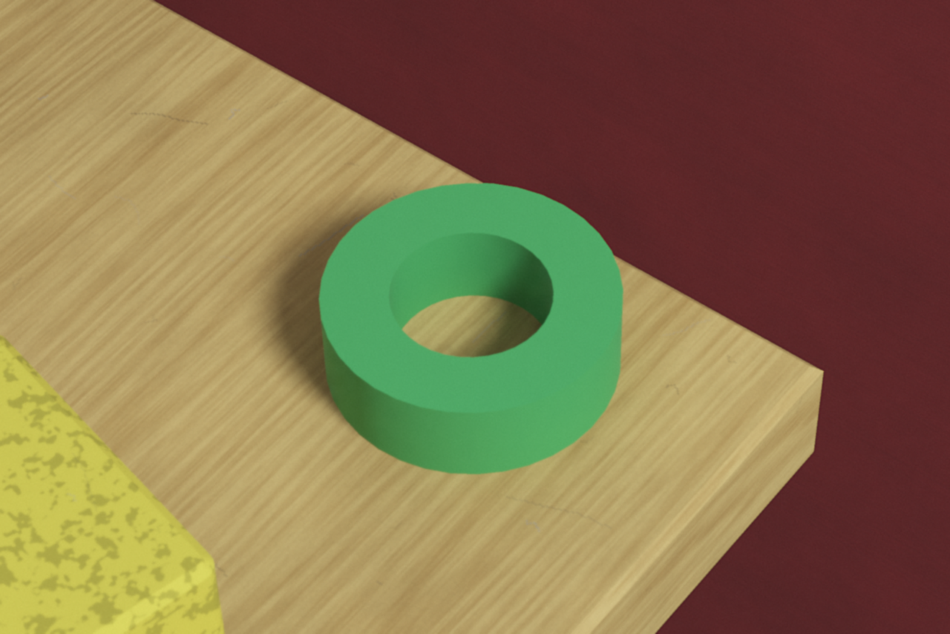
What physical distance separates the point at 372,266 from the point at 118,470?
8.0 centimetres

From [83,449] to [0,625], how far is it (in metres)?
0.039

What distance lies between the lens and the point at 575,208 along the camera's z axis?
1089 millimetres

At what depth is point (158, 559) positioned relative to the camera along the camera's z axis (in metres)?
0.479

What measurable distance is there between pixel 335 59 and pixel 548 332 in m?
0.607

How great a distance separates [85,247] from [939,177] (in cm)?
43.4

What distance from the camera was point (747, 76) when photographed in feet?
3.186

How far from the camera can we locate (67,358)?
1.835ft

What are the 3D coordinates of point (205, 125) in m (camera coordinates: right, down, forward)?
(-0.058, -0.041, 0.601)

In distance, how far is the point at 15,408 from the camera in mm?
501

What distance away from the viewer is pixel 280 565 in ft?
1.724

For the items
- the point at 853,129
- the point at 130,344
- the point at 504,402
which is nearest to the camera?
the point at 504,402

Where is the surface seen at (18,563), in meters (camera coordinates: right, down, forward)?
(-0.078, 0.042, 0.479)

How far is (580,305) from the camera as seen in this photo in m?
0.541

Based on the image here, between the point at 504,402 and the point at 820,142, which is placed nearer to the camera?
the point at 504,402

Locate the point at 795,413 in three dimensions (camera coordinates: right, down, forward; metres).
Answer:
(0.064, 0.019, 0.555)

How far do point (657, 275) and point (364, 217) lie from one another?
1.666 ft

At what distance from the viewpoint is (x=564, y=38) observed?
1024 mm

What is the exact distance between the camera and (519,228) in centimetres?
55.4

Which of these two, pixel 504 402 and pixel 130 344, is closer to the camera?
pixel 504 402

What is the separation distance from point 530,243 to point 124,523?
0.363ft

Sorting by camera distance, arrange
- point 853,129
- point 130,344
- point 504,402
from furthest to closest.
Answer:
point 853,129, point 130,344, point 504,402
